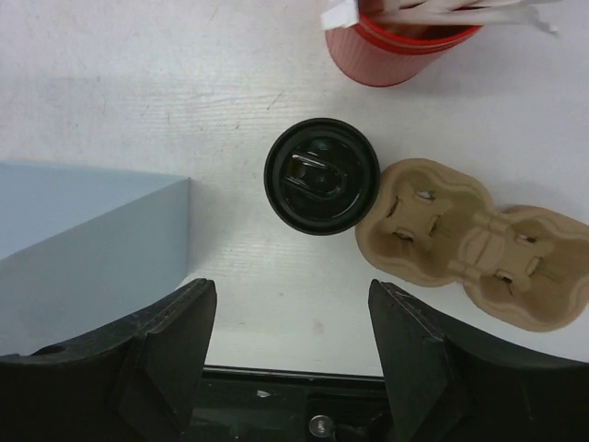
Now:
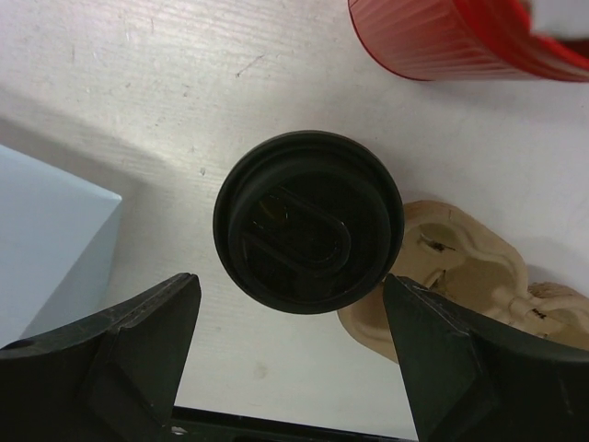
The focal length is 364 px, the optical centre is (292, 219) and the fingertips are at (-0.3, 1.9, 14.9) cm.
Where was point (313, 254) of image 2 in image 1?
[324, 189]
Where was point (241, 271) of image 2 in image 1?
[284, 204]
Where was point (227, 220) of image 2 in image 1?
[272, 177]
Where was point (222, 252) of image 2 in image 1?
[271, 198]
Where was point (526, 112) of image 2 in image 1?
[472, 92]
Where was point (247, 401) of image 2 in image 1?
[311, 357]
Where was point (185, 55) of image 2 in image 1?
[234, 103]
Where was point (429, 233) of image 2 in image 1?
[415, 184]
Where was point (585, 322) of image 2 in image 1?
[553, 228]
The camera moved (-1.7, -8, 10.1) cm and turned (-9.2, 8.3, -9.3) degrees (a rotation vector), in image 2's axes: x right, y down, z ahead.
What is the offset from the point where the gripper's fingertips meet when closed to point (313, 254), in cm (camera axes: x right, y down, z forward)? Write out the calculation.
In image 1: (324, 189)
Lens distortion: small
Without the rotation = (324, 189) rotated by (9.2, -8.3, 9.3) degrees = (281, 131)
Parallax in y = 131 − 254 = -123 px
Pixels from centre = 131 − 219 = -88 px
Depth = (focal length × move down − pixels from centre × move ahead) / parallax = (364 × (-8) − (-88) × 10.1) / (-123) = (-2912 − (-888.8)) / (-123) = -2023.2 / (-123) = 16.4 cm
Right of the camera = (x − centre x) × depth / focal length = (313 − 292) × 16.4 / 364 = 0.9 cm
Down from the camera = (y − centre y) × depth / focal length = (254 − 219) × 16.4 / 364 = 1.6 cm
From the fingertips = (right, down, depth) − fingertips = (0.9, 1.6, 16.4) − (-0.3, 1.9, 14.9) = (1.2, -0.3, 1.5) cm
Between the fingers? maybe
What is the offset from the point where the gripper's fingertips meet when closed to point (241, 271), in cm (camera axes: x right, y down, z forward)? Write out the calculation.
In image 1: (284, 204)
Lens distortion: small
Without the rotation = (284, 204) rotated by (9.2, -8.3, 9.3) degrees = (238, 139)
Parallax in y = 139 − 271 = -132 px
Pixels from centre = 139 − 219 = -80 px
Depth = (focal length × move down − pixels from centre × move ahead) / parallax = (364 × (-8) − (-80) × 10.1) / (-132) = (-2912 − (-808)) / (-132) = -2104 / (-132) = 15.9 cm
Right of the camera = (x − centre x) × depth / focal length = (241 − 292) × 15.9 / 364 = -2.2 cm
Down from the camera = (y − centre y) × depth / focal length = (271 − 219) × 15.9 / 364 = 2.3 cm
From the fingertips = (right, down, depth) − fingertips = (-2.2, 2.3, 15.9) − (-0.3, 1.9, 14.9) = (-1.9, 0.4, 1.0) cm
Between the fingers? maybe
